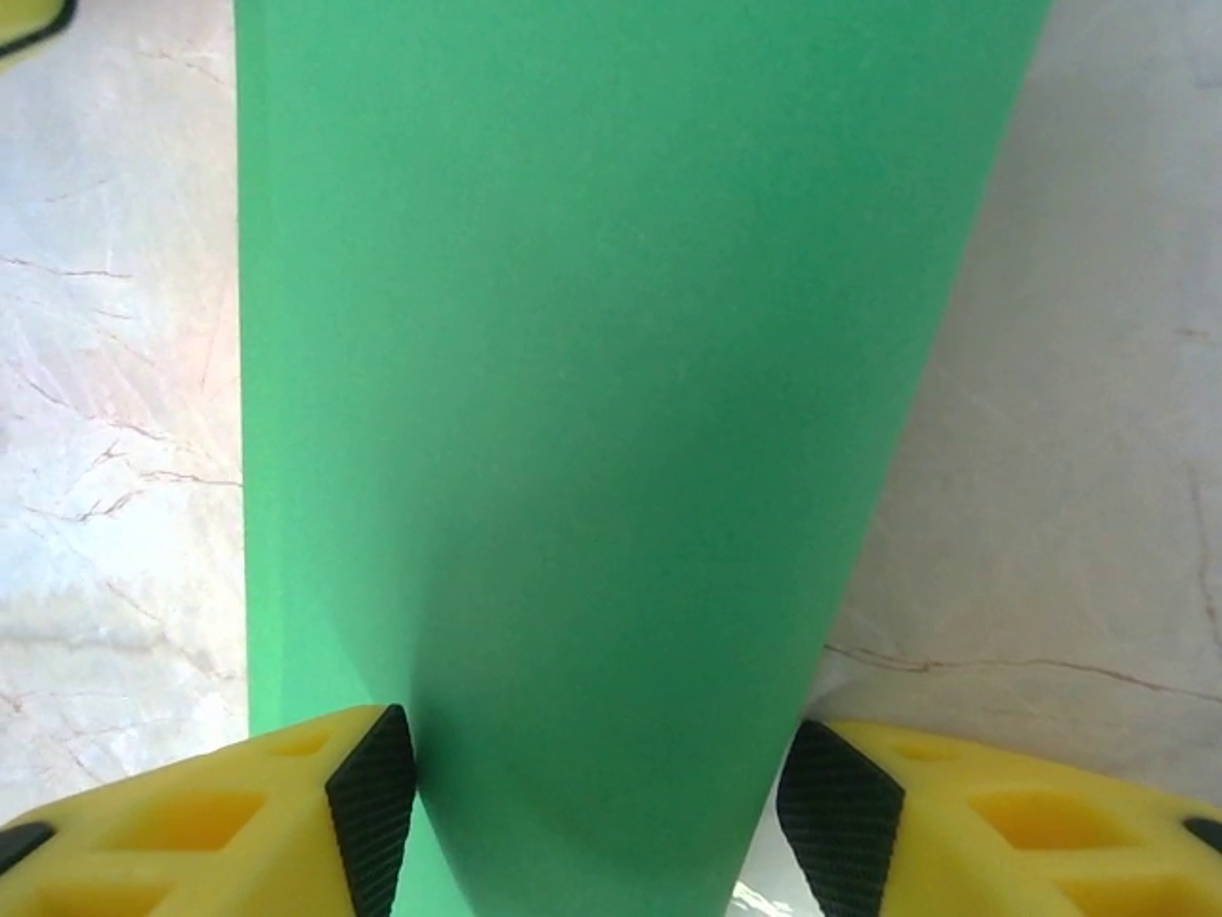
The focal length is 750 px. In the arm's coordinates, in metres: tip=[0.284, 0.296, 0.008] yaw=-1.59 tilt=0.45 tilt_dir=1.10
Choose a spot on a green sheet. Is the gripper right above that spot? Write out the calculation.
Green sheet: at (600, 268)
Going straight down, the gripper lands at: (628, 722)
Gap right in the picture: about -0.002 m
Gap up in the picture: about 0.057 m
Picture right, in the arm's axes = (cos(yaw), sin(yaw)) = (cos(-1.59), sin(-1.59)) = (-0.019, -1.000)
Picture up, in the arm's axes = (-sin(yaw), cos(yaw)) = (1.000, -0.019)
Move = gap right * picture right + gap up * picture up = -0.002 * (-0.019, -1.000) + 0.057 * (1.000, -0.019) = (0.057, 0.001) m
Target = tip + move = (0.284, 0.296) + (0.057, 0.001) = (0.341, 0.297) m
Distance to move = sqrt(0.057^2 + 0.001^2) = 0.057 m
Lined up (within 0.02 m)? 0.057 >= 0.02, so no
